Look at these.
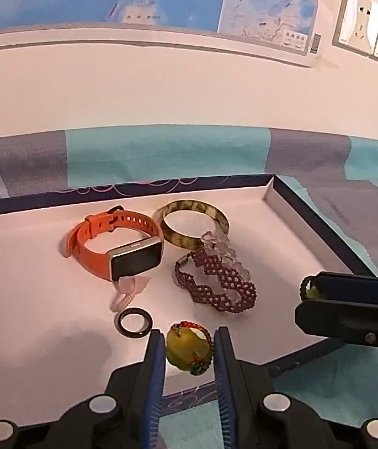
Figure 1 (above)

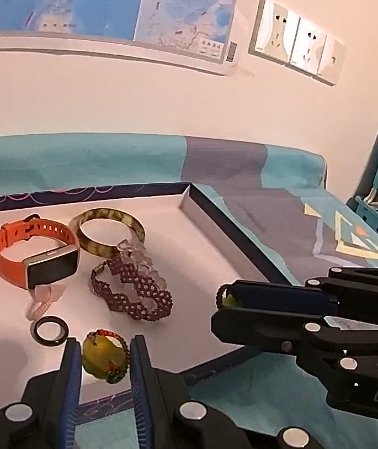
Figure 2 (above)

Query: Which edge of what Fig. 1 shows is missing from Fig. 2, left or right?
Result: Left.
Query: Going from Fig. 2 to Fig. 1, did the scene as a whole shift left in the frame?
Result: No.
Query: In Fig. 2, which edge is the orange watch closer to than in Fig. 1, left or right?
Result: Left.
